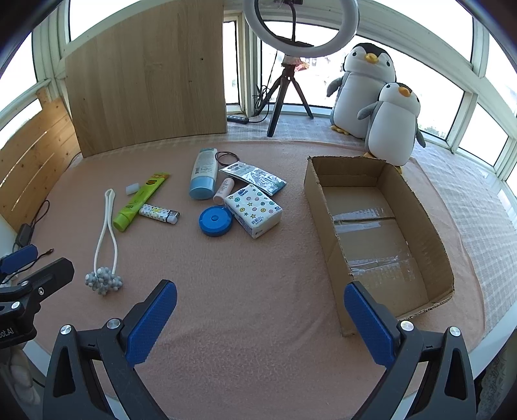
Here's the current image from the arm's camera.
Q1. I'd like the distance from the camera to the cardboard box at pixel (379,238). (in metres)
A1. I'd estimate 0.274 metres.

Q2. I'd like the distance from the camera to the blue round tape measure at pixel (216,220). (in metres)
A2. I'd estimate 0.286 metres.

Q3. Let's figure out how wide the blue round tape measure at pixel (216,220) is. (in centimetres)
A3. The blue round tape measure at pixel (216,220): about 5.0 centimetres.

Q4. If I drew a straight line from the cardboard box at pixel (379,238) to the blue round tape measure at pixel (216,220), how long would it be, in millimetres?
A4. roughly 254 millimetres

